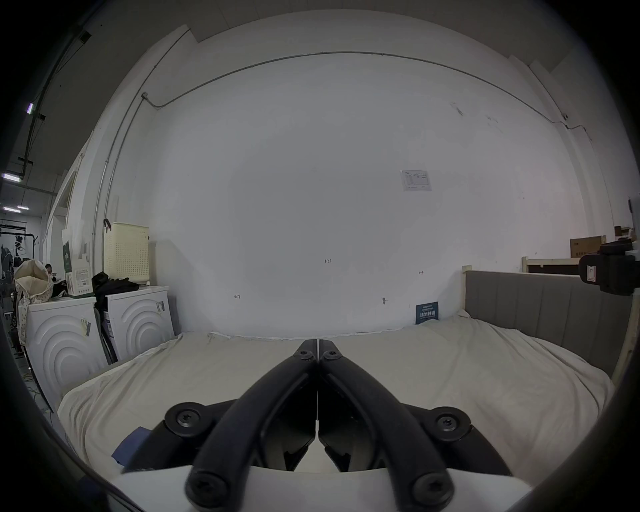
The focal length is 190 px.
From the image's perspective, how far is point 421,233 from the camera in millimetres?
1149

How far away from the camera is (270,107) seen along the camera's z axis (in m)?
1.251

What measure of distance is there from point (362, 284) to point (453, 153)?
1.291m

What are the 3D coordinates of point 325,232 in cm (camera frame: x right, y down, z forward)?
(3.4, -15.7, 119.2)

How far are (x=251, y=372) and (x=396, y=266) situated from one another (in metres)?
1.010

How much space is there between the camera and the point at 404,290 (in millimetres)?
1147

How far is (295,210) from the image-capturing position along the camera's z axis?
47.56 inches

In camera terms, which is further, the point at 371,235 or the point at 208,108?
the point at 208,108

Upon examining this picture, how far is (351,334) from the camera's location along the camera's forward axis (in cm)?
110.3

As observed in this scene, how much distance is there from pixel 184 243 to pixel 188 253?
3.95 inches

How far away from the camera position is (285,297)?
1.195 m

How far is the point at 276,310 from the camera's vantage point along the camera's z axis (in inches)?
47.04

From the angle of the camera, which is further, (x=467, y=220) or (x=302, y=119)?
(x=302, y=119)

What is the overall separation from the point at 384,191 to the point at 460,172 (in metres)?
0.708

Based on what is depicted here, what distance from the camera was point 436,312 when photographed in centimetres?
112.0

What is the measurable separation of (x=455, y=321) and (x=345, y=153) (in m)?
1.328

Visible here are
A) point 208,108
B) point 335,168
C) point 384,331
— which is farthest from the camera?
point 208,108

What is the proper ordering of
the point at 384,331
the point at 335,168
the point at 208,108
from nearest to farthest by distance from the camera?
1. the point at 384,331
2. the point at 335,168
3. the point at 208,108

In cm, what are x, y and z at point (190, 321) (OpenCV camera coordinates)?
(-105.4, 52.3, 124.9)

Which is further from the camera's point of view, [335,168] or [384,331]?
[335,168]

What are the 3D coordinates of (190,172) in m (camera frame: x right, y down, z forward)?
(-1.124, -0.727, 1.287)

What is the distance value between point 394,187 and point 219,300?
146.3cm

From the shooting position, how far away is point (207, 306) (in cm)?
123.8
